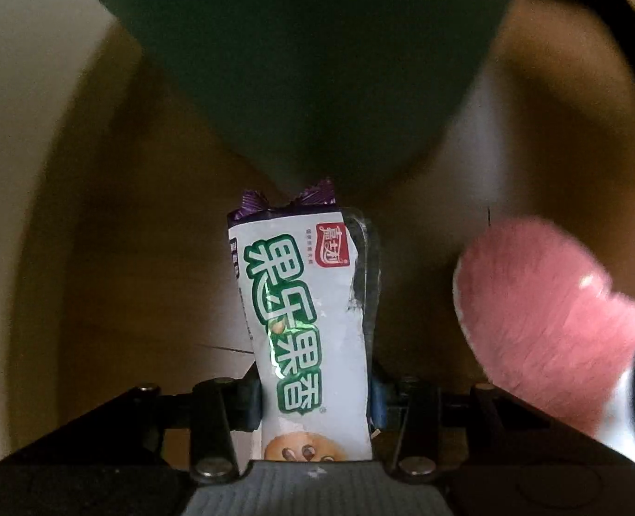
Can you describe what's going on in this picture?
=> A black gripper at the bottom of the view is at a white packaged snack with green Chinese lettering and a purple end. A fuzzy pink object with a white edge sits to the right, and a dark green shape hangs over the top. The surface beneath looks like brown wood, and the lighting is dim.
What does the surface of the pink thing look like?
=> Fuzzy and plush
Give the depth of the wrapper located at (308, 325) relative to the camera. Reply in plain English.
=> 0.112 m.
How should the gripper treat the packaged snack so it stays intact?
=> Squeeze it only lightly, so the food inside isn't crushed and the packaging doesn't tear.
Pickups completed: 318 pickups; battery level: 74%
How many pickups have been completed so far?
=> So far, 318 pickups have been completed.
